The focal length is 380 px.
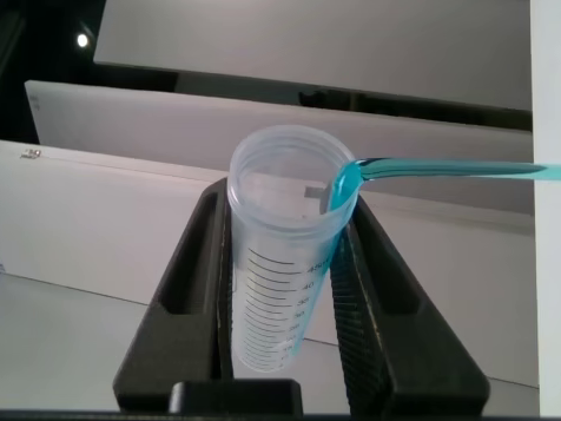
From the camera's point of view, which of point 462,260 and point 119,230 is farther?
point 119,230

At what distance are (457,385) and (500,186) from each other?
1065 mm

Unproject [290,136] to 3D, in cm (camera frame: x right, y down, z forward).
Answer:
(0.3, -2.1, 10.9)

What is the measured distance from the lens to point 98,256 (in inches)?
38.44

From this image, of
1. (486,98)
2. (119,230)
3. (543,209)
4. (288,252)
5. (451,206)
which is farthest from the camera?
(486,98)

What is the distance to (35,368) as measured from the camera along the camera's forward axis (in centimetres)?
100.7

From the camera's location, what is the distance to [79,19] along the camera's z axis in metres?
2.196

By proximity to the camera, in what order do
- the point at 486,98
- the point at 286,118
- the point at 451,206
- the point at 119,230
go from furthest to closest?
the point at 486,98 → the point at 286,118 → the point at 119,230 → the point at 451,206

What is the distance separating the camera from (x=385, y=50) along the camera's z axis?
1399 millimetres

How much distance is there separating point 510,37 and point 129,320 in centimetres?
154.8

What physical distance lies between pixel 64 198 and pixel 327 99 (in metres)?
0.962

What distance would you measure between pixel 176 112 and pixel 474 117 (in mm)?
1038

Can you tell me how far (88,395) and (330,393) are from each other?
0.641m

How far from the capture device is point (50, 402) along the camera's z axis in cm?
97.7

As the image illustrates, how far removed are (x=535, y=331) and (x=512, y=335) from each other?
43 mm

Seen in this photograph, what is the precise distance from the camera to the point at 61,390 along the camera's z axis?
38.82 inches

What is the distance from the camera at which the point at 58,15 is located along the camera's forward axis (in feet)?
7.221

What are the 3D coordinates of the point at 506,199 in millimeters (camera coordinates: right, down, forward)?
(562, -27, 1013)

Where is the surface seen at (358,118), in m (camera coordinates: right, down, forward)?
(0.195, -0.233, 0.987)

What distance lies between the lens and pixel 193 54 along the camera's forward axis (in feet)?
4.661

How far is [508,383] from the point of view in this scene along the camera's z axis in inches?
37.00

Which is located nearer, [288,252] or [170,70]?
[288,252]

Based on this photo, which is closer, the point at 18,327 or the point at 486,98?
the point at 18,327
